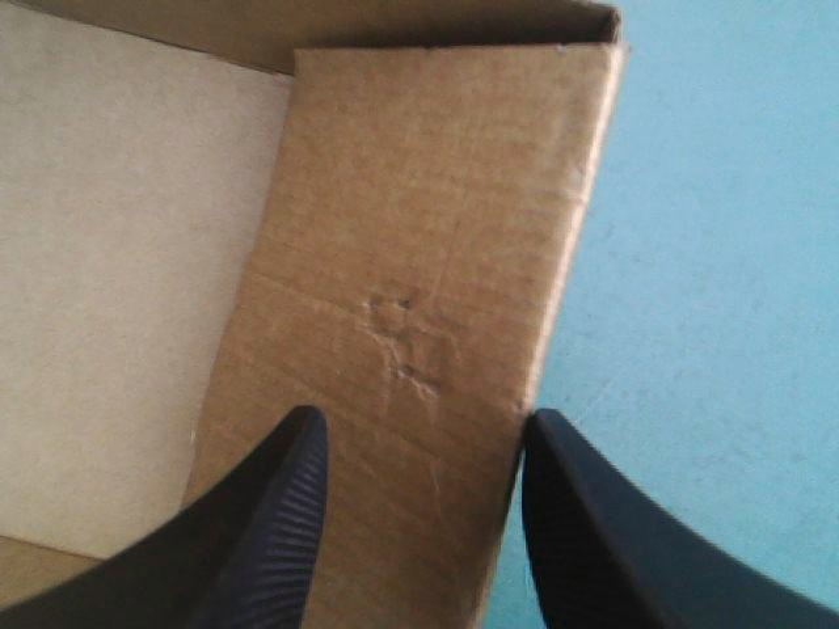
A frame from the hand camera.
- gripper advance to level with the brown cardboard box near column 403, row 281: 0.03 m
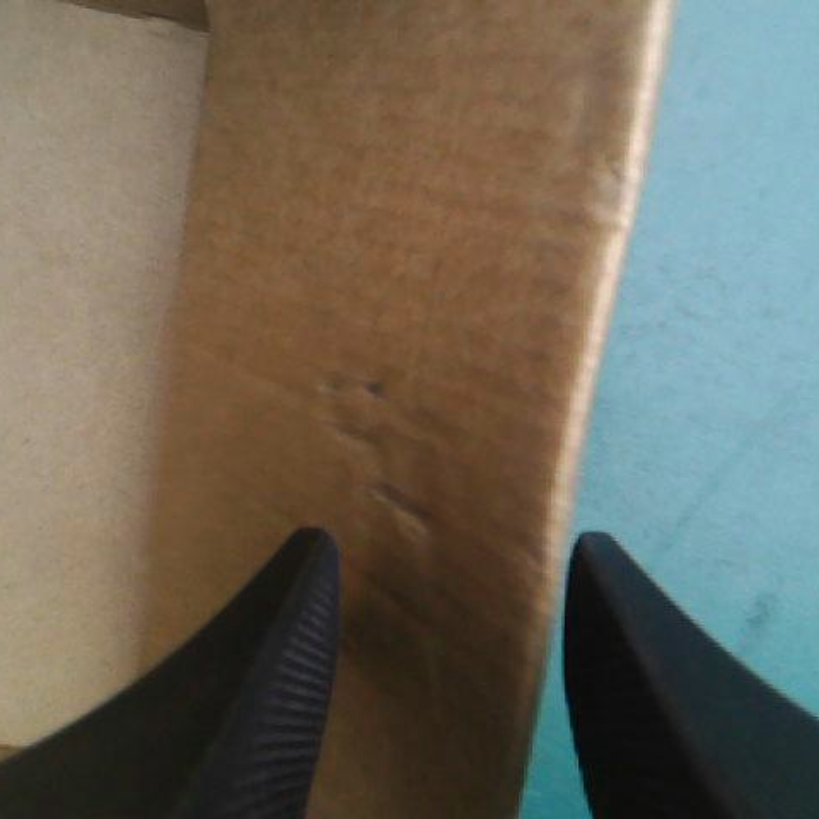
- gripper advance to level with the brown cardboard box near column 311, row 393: 0.03 m
